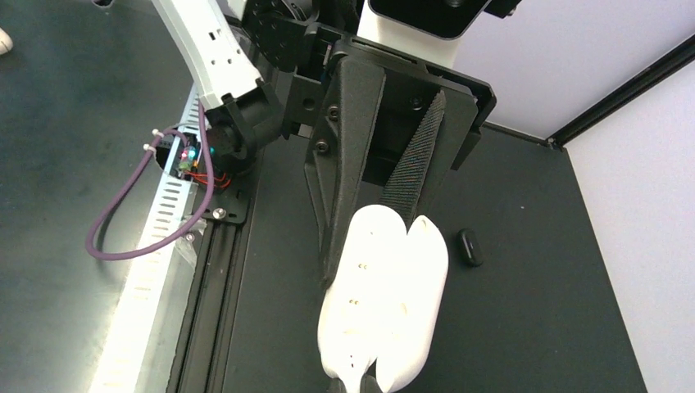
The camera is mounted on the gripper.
Say the depth of pixel (606, 361). (Unit: inches) Leave out the unit.
24.1
Say the depth of pixel (52, 143). (Unit: inches) Leave out the unit.
17.7
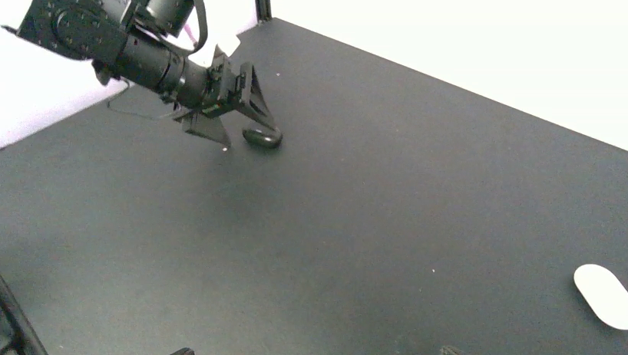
Say the depth of pixel (191, 105). (Unit: inches) Leave out the unit.
16.1
Say the depth of pixel (317, 240). (Unit: inches) Leave out the unit.
16.1
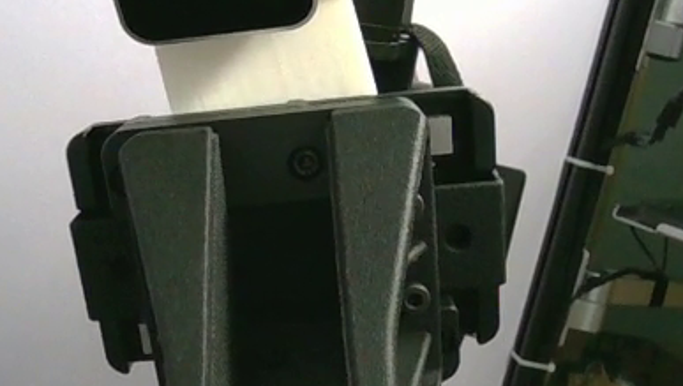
Say the depth of pixel (353, 335). (Unit: inches) Leave out the unit.
5.2
Say the depth of pixel (170, 240). (Unit: inches) Leave out the unit.
5.8
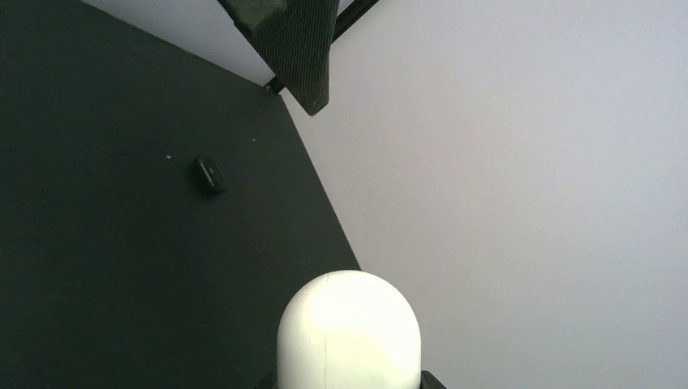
Say the depth of pixel (157, 297). (Unit: inches) Leave out the unit.
15.0
Say the depth of pixel (107, 22). (Unit: inches) Leave out the unit.
21.8
